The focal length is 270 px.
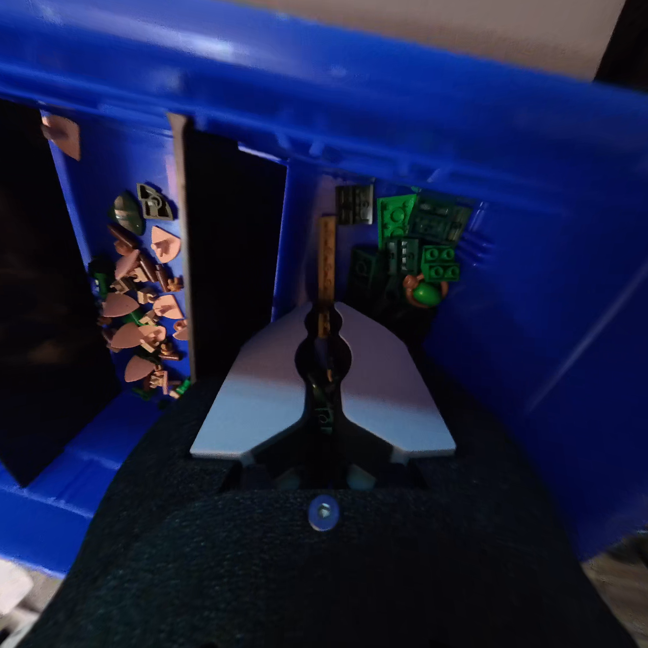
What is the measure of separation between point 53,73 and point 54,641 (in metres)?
0.095

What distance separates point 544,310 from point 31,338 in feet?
0.740

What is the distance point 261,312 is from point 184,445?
78 millimetres

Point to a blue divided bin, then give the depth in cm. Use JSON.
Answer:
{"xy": [350, 105], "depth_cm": 3.6}

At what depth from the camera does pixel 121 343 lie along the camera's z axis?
7.09 inches

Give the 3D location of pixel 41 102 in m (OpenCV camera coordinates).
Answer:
(-0.096, -0.076, 0.093)

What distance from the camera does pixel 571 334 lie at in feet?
0.212

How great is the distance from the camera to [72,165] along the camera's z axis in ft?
0.450

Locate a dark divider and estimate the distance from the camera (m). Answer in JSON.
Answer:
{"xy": [231, 252], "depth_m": 0.087}

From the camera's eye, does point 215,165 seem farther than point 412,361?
No

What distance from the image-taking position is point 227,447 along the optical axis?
0.065 m

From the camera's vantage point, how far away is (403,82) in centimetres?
3.0

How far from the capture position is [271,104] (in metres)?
0.041

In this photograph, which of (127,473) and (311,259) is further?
(311,259)

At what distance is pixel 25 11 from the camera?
33 millimetres

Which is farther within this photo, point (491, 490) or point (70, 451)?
point (70, 451)

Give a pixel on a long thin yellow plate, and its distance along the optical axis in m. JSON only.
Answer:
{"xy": [326, 259], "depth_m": 0.128}

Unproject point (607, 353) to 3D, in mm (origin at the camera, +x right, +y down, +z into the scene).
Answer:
(58, 6, 56)

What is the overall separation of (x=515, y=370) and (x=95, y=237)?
0.696 feet

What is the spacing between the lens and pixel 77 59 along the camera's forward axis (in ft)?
0.138
